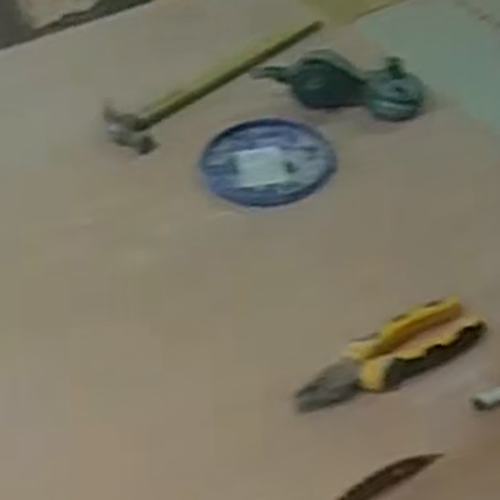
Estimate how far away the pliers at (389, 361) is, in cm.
85.3
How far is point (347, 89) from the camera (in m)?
1.139
